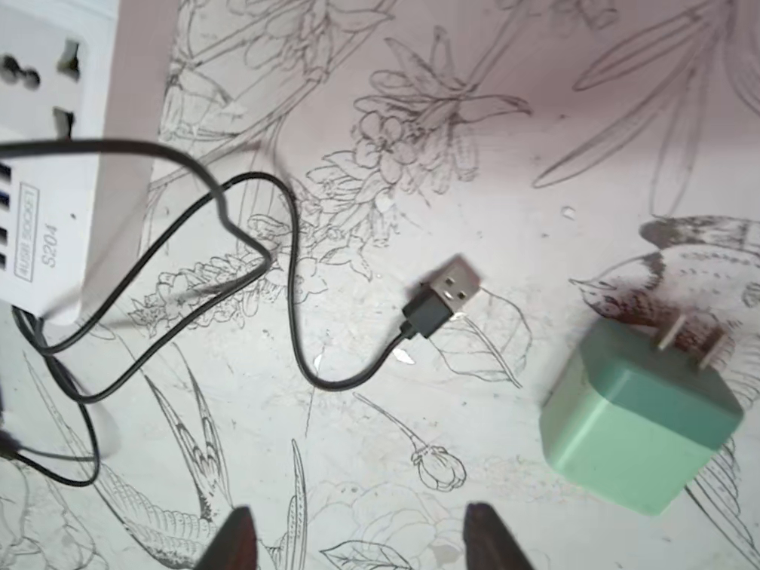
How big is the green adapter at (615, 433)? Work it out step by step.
True span ~ 5.2 cm
Opposite edges: (572, 482), (687, 353)
Span in the image = sqrt((687 - 572)**2 + (482 - 353)**2) = 173 px
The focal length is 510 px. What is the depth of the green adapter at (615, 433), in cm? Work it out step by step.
Distance from the camera = focal length * true span / span in the image = 510 * 5.2 / 173 = 15.3 cm
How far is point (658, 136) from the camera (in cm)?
15.1
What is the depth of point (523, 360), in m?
0.183
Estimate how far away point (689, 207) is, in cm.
15.6
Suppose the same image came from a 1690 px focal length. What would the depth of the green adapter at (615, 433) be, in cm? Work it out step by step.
Distance from the camera = focal length * true span / span in the image = 1690 * 5.2 / 173 = 50.8 cm
